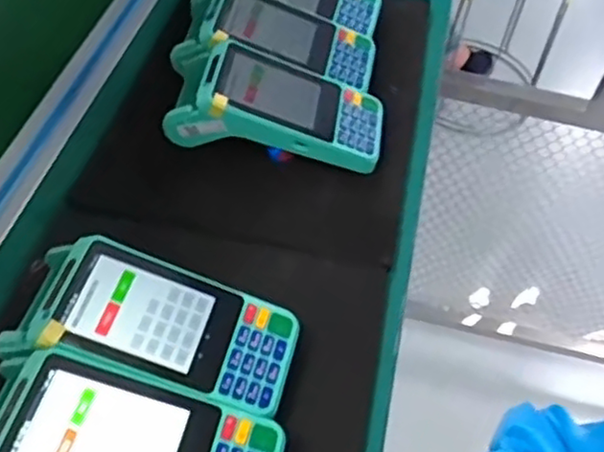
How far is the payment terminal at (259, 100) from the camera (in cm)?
54.5
